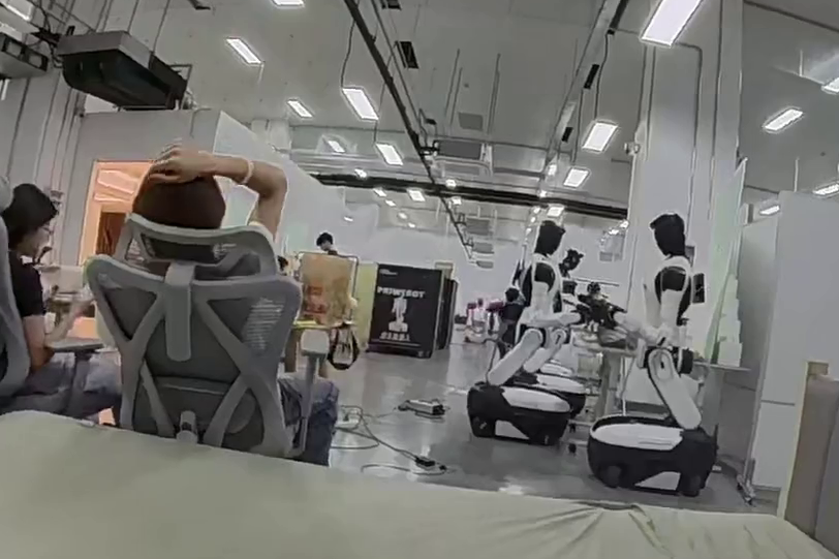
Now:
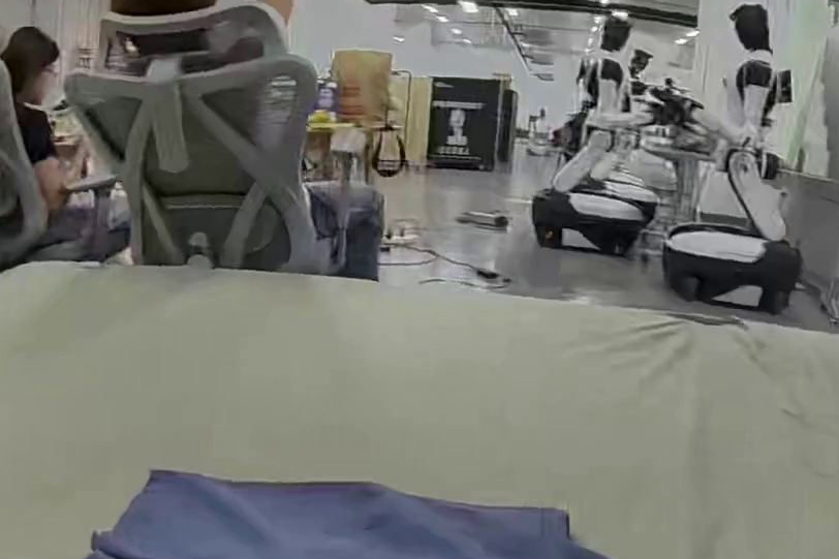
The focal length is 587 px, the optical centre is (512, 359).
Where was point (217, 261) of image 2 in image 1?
[201, 438]
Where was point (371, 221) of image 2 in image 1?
[328, 411]
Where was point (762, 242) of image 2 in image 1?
[678, 431]
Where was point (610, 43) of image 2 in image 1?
[544, 246]
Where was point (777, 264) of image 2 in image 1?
[692, 450]
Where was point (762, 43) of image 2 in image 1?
[678, 249]
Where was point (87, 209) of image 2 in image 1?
[67, 368]
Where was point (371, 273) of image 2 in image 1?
[323, 458]
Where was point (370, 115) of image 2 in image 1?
[330, 313]
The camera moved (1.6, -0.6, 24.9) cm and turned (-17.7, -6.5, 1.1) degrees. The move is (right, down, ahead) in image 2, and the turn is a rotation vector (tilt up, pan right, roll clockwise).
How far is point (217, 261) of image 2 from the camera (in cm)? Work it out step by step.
Same point in image 1: (201, 438)
Lens distortion: too large to triangulate
Depth ≈ 114.5 cm
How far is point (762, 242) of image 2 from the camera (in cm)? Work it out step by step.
Same point in image 1: (678, 431)
Lens distortion: too large to triangulate
Depth ≈ 272.1 cm
